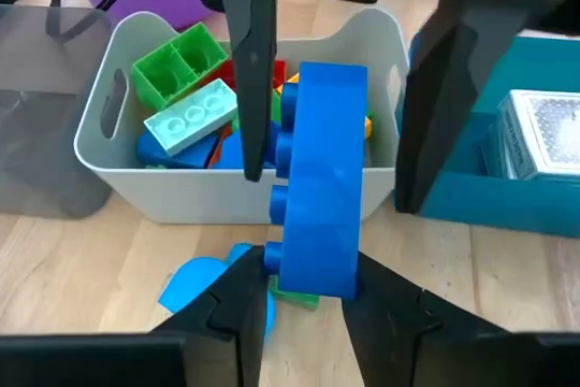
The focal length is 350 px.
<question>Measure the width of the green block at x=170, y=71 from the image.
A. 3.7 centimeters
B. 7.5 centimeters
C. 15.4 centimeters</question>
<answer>A</answer>
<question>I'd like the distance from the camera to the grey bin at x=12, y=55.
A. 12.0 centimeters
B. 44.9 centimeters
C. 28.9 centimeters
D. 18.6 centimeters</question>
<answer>C</answer>
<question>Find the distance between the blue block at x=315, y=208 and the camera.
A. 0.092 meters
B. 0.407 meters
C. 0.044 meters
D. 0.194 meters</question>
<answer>A</answer>
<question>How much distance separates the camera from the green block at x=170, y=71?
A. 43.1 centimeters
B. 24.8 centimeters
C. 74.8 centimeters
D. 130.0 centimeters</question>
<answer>B</answer>
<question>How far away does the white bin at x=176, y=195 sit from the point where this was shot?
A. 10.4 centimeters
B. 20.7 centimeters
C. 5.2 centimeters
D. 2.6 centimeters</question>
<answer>B</answer>
